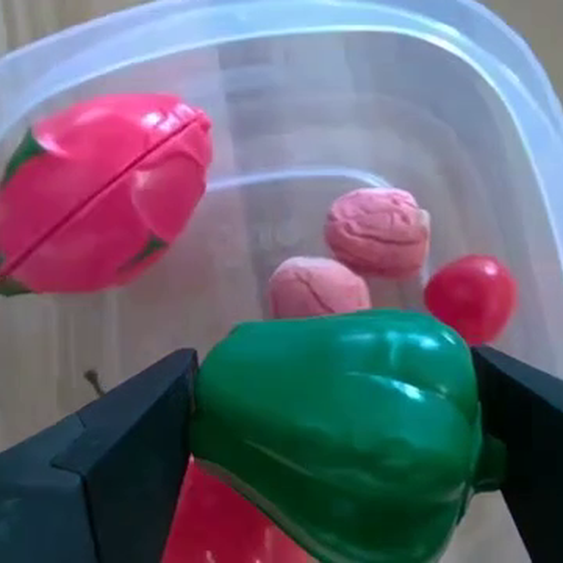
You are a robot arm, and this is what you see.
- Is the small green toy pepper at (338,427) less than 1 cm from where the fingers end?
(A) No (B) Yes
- A
